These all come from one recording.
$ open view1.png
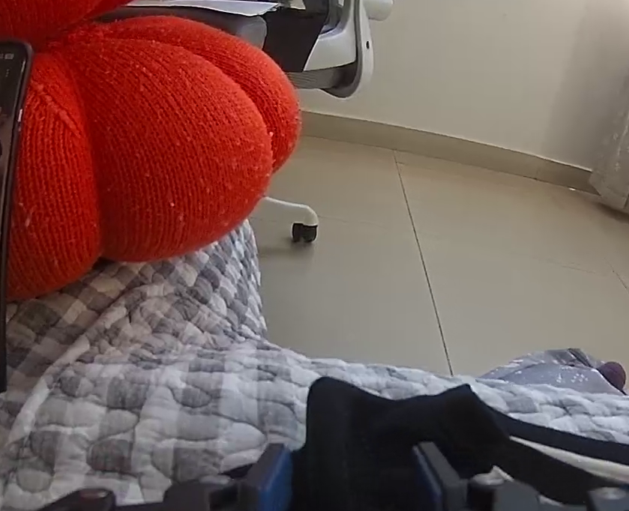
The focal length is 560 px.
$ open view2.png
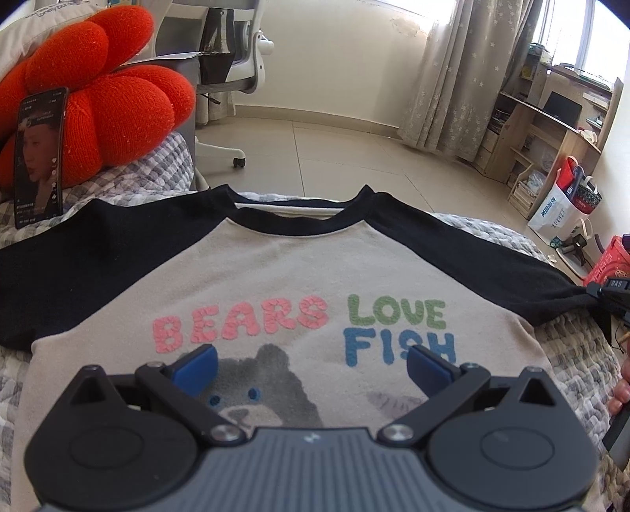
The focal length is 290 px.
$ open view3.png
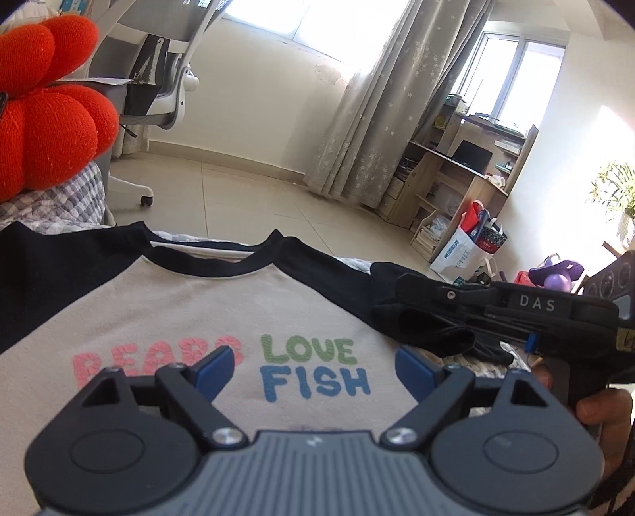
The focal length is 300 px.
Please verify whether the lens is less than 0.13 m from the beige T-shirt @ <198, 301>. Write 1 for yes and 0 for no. 0
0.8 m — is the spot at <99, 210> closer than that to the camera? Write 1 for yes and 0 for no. 1
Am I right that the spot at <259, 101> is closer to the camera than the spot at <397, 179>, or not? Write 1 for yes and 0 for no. 1
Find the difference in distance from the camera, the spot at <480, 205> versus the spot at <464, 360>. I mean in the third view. 1.354 m, approximately.
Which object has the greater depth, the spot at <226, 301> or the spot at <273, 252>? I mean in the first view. the spot at <273, 252>
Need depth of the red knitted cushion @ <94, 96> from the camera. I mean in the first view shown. 0.272 m.
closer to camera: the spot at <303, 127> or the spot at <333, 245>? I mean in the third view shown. It's the spot at <333, 245>.
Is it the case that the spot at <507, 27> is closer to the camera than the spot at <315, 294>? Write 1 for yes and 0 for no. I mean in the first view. 0
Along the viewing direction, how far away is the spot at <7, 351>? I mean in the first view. Estimated at 0.248 m.
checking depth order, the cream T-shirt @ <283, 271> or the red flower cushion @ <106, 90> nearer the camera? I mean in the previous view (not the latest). The cream T-shirt is in front.
